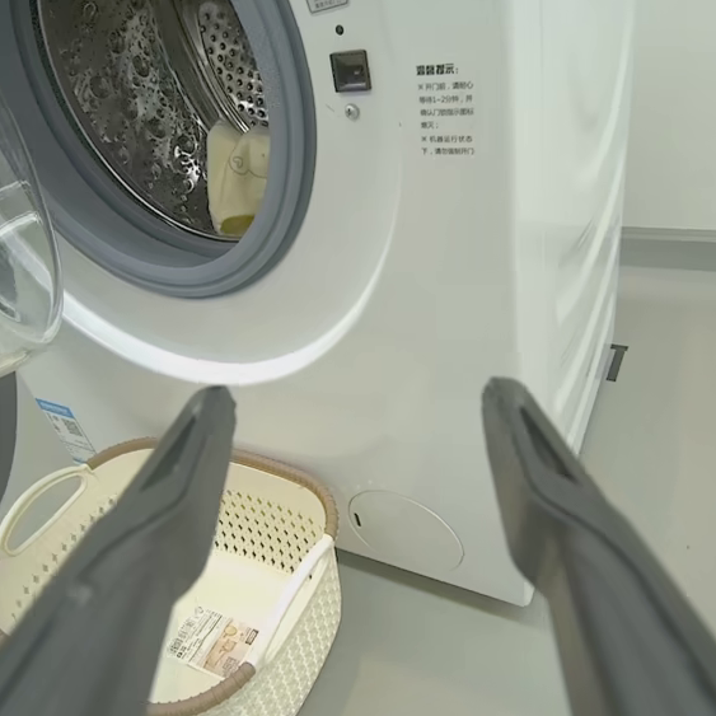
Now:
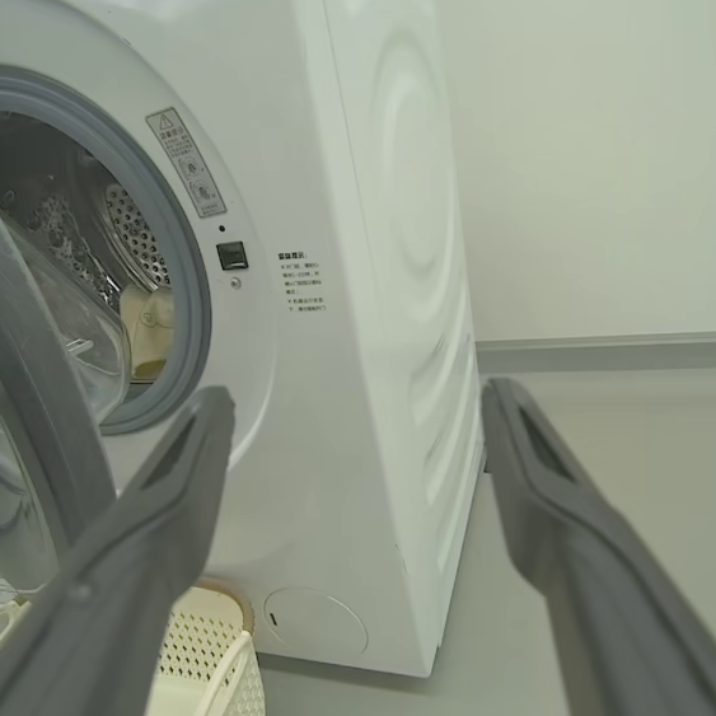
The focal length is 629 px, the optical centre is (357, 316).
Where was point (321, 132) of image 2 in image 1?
out of view
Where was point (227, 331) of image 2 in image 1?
[333, 180]
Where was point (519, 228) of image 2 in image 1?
[688, 92]
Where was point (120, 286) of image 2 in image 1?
[208, 124]
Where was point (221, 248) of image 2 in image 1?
[337, 60]
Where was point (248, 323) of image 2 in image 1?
[362, 170]
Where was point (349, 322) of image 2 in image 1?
[504, 174]
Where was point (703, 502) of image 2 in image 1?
out of view
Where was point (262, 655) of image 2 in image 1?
[344, 555]
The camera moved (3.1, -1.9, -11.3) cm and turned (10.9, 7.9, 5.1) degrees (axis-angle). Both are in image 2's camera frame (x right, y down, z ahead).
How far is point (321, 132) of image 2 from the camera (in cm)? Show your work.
Same point in image 1: out of view, so can't triangulate
Depth: about 39.9 cm
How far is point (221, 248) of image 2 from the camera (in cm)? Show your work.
Same point in image 1: (337, 60)
Lens distortion: small
With the camera's turn undone = (337, 60) rotated by (-10.9, -7.9, -5.1) degrees = (236, 194)
Parallax in y = 194 - 248 = -54 px
Pixels from centre = 194 - 316 = -122 px
Depth = (focal length * move down - pixels from centre * move ahead) / parallax = (629 * (-1.9) - (-122) * (-11.3)) / (-54) = (-1195.1 - 1378.6) / (-54) = -2573.7 / (-54) = 47.7 cm
